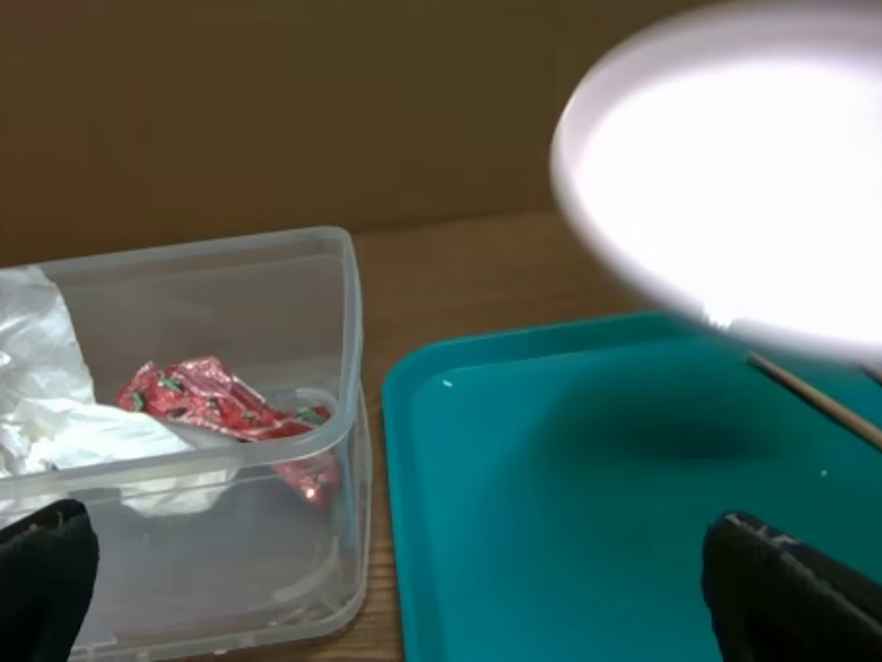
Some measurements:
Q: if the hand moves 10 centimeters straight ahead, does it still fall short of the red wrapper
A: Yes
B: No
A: A
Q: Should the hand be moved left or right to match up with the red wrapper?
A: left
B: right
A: A
